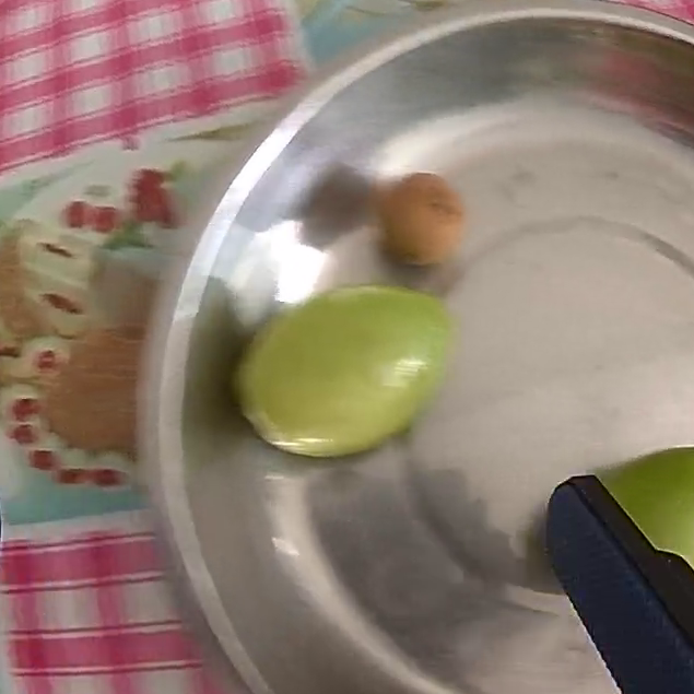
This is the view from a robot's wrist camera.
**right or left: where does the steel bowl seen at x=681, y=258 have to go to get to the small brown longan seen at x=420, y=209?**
left

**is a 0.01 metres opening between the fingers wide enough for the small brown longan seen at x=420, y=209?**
no

